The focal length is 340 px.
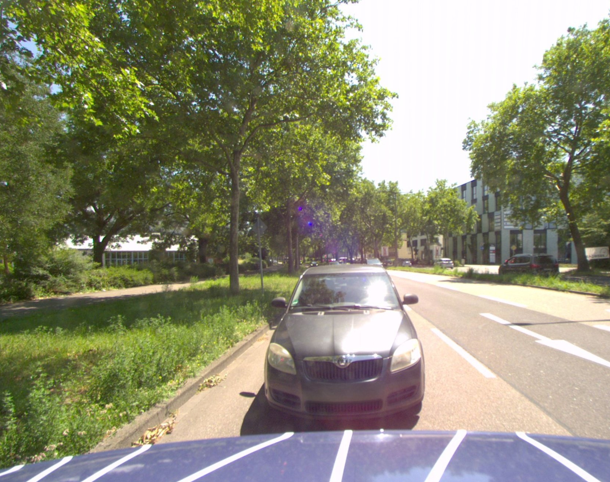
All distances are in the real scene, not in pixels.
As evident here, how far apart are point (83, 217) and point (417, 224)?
52.1 m

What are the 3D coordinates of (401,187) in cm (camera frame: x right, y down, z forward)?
(1682, -899, 5582)

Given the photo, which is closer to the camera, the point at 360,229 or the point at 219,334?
the point at 219,334

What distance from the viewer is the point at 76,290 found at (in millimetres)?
16780

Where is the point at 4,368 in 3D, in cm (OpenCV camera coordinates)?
(-433, 190, 548)

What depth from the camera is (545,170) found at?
2406 cm

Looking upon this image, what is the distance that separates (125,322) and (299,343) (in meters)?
6.67

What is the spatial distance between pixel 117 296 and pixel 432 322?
1424 centimetres

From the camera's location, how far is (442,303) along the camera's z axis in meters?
11.4

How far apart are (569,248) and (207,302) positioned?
65.3 metres

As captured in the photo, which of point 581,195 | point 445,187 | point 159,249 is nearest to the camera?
point 581,195

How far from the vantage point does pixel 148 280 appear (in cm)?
2133

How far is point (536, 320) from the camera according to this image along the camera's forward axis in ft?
25.2

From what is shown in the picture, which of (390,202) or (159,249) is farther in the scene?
(390,202)

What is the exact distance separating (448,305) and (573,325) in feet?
13.5

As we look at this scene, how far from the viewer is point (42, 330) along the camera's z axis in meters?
7.92

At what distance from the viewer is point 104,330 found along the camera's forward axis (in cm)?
741

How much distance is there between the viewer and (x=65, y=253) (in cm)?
1772

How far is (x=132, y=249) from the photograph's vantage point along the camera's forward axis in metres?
57.8

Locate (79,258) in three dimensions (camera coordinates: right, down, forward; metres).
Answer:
(-10.28, 0.89, 17.22)

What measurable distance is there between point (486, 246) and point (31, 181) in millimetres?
61628

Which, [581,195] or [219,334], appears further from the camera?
[581,195]

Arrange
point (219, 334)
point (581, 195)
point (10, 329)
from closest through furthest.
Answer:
point (219, 334) < point (10, 329) < point (581, 195)
